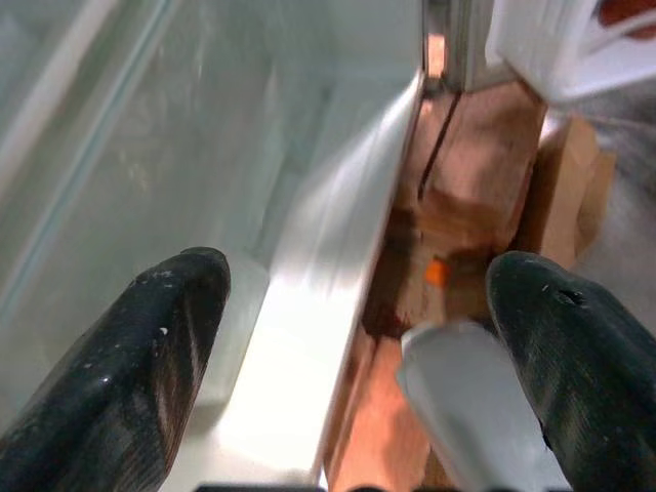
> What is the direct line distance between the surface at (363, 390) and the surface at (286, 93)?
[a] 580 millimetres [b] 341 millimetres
b
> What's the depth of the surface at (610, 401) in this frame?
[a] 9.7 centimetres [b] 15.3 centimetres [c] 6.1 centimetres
c
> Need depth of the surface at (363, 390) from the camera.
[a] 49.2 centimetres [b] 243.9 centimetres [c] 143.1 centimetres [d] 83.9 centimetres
a
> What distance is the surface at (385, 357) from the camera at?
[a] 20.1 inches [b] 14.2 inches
a
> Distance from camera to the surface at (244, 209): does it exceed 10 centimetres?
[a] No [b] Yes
b
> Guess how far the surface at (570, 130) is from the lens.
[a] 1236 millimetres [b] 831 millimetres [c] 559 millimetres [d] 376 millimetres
c
